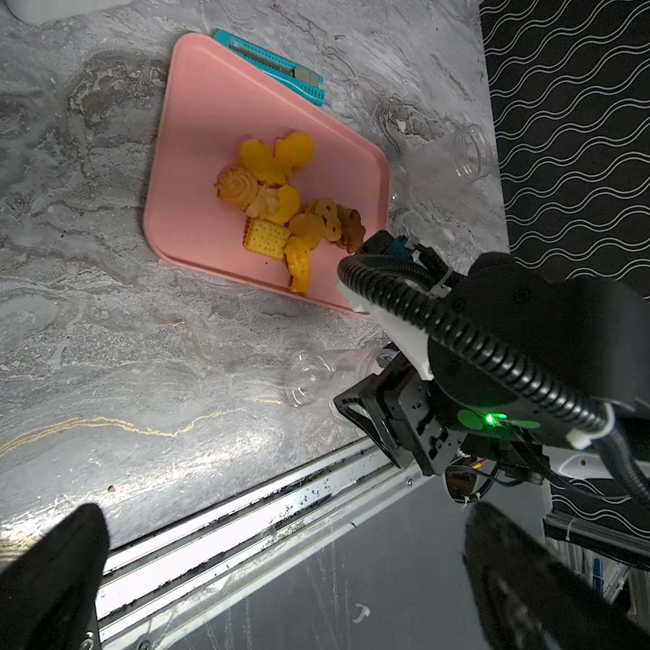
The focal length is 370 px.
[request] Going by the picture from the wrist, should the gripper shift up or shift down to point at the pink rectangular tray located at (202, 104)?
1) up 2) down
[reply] 1
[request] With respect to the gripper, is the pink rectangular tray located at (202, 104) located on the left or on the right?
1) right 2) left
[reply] 2
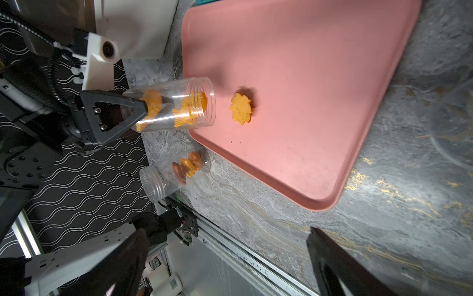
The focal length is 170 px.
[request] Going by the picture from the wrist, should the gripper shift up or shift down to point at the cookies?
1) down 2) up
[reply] 2
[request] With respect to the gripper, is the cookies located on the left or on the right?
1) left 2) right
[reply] 2
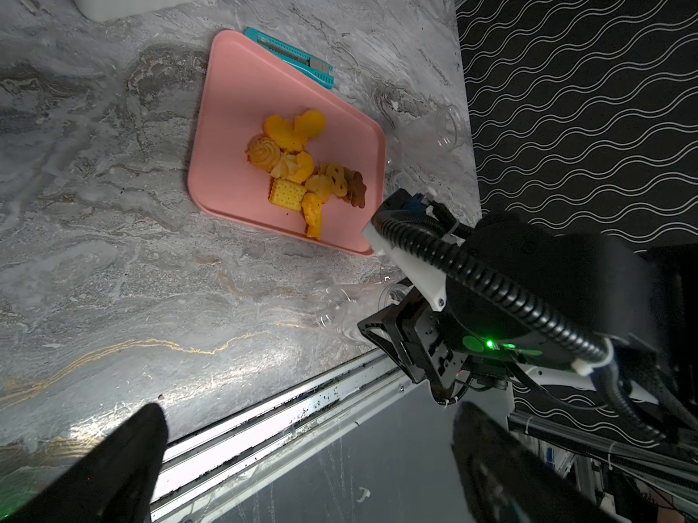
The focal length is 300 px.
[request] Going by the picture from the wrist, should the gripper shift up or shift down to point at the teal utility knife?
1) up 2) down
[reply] 1
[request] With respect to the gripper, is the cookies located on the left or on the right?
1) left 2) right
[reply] 1
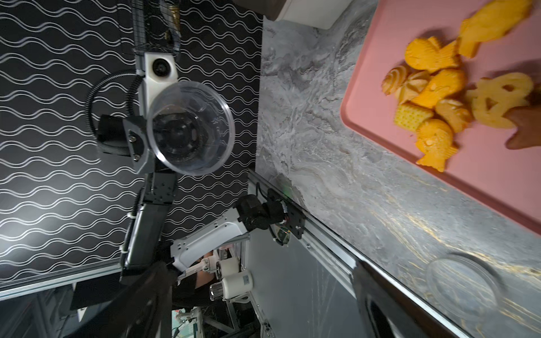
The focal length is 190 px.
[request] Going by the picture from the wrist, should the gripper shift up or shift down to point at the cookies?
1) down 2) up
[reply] 2
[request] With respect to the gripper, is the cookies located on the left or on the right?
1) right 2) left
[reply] 1
